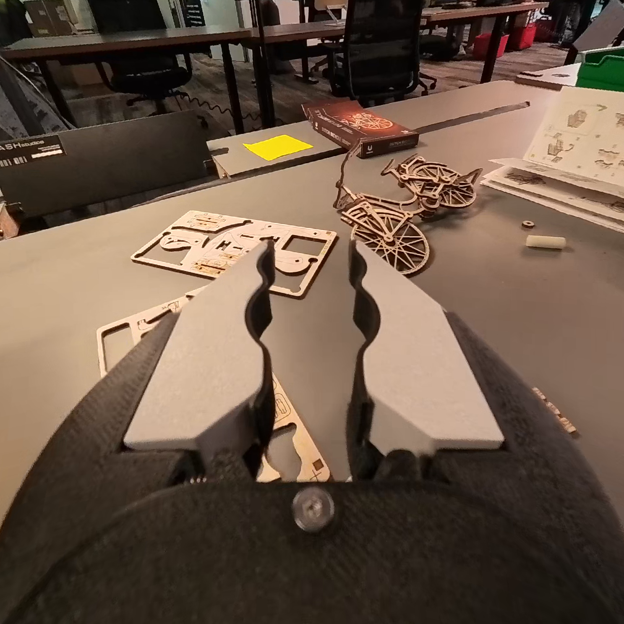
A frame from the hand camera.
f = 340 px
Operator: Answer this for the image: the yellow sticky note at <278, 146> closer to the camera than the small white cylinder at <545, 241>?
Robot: no
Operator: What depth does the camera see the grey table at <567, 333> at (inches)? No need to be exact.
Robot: 9 inches from the camera.
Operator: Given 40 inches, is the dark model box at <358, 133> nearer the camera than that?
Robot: yes
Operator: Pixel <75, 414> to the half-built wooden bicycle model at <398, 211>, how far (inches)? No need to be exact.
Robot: About 11 inches, straight-line.
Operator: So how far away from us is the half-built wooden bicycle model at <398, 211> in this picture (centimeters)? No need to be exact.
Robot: 30 centimeters, roughly.
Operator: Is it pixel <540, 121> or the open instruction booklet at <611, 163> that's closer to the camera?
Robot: The open instruction booklet at <611, 163> is nearer the lens.
